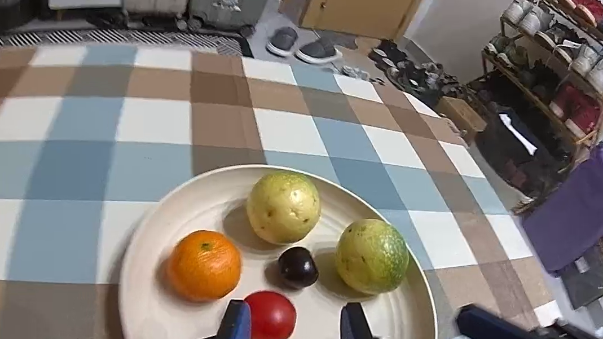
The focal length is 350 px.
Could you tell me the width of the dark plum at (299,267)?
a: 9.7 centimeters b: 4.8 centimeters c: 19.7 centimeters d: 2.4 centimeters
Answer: d
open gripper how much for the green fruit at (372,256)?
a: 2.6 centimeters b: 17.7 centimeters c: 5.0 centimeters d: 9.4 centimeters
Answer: c
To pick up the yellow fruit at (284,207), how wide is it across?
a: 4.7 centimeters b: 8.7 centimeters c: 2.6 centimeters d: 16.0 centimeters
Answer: a
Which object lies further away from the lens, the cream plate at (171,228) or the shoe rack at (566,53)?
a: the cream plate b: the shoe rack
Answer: b
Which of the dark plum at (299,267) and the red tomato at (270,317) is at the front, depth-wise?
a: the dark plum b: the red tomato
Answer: b
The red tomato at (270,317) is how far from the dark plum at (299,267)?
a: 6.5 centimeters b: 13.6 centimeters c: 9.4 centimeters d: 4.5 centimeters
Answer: d
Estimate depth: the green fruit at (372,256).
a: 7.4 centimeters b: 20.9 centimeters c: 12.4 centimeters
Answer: b
